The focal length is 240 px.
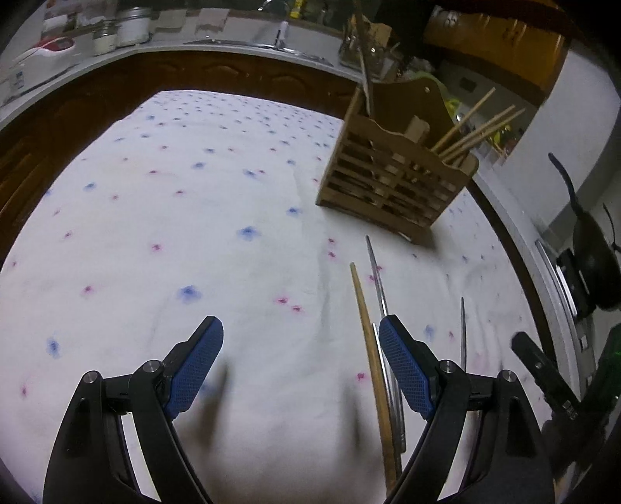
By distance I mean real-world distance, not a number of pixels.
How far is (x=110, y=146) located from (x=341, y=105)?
1.136 m

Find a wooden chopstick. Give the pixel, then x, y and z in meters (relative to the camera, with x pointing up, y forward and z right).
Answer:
(366, 330), at (-0.063, 0.190, 0.057)

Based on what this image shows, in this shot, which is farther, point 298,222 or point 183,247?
point 298,222

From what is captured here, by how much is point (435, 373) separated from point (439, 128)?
0.882 feet

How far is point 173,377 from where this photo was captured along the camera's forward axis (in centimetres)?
6.7

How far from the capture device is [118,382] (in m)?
0.060

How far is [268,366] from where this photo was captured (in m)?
0.152

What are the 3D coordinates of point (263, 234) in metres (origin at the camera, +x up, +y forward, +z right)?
(0.019, 0.219, -0.033)

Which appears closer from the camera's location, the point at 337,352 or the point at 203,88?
the point at 337,352

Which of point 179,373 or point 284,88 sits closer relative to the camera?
point 179,373

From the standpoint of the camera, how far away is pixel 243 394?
135mm

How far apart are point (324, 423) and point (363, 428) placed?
0.104ft

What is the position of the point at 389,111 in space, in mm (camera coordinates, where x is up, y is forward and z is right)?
(160, 219, 101)

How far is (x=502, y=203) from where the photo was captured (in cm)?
42.5

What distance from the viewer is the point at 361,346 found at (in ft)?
0.588

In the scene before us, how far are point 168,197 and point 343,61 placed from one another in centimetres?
153.1

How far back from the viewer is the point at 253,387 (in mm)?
139

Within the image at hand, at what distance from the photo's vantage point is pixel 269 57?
837 mm
